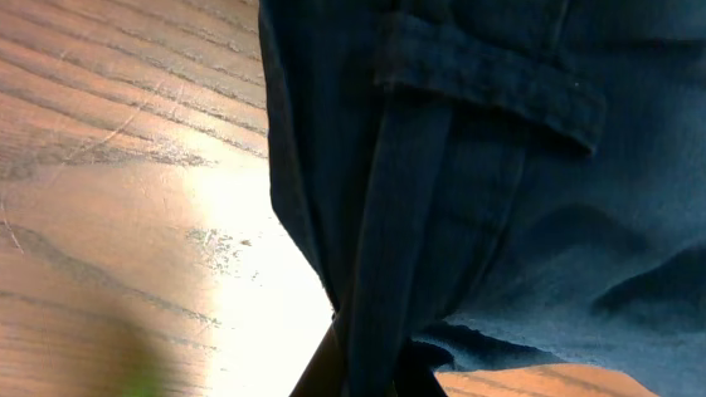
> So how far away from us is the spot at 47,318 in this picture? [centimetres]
Roughly 16.6 centimetres.
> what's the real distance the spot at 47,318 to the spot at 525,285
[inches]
Roughly 7.3 inches.
